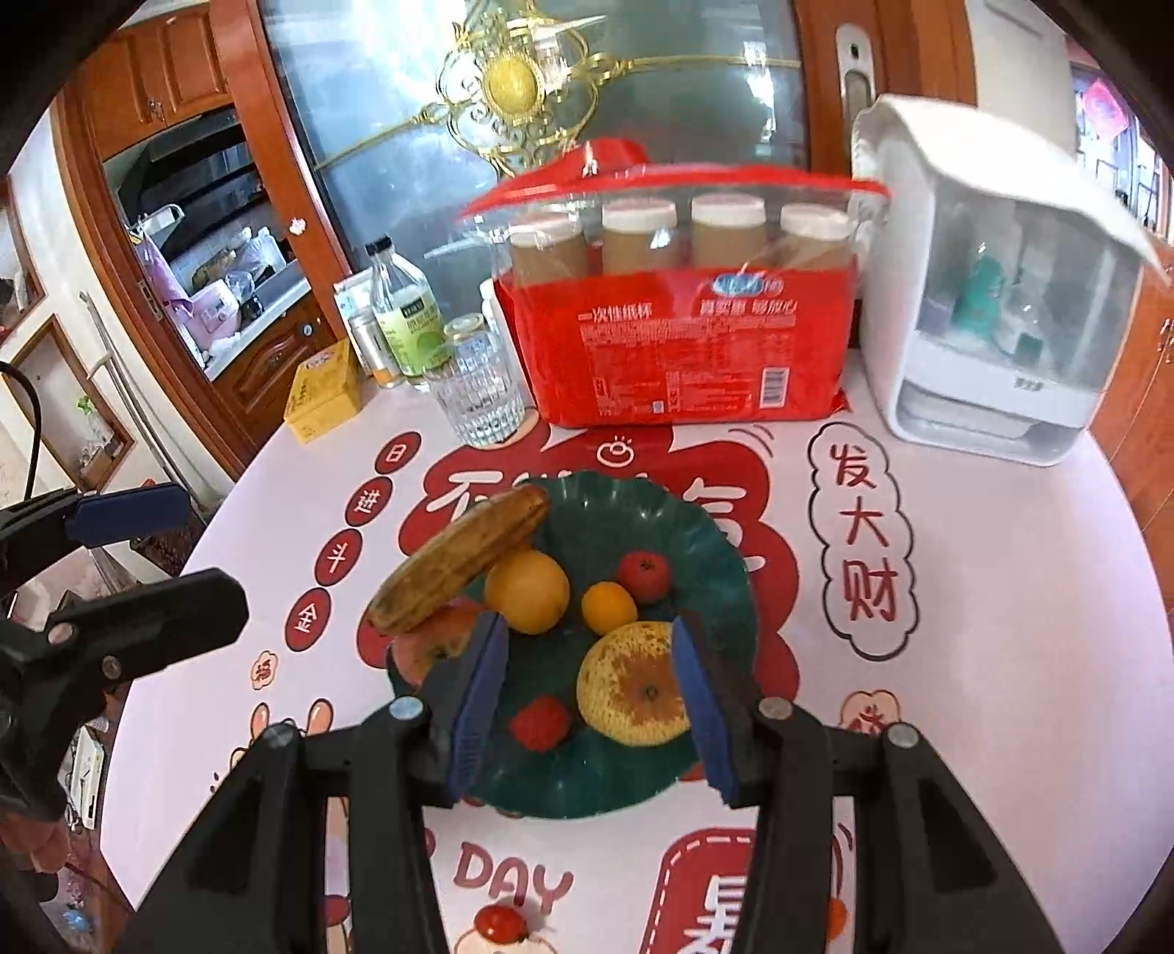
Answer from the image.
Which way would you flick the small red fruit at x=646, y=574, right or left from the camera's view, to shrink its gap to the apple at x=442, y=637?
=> left
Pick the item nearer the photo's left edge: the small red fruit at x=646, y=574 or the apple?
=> the apple
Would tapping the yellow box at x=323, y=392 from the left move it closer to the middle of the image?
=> yes
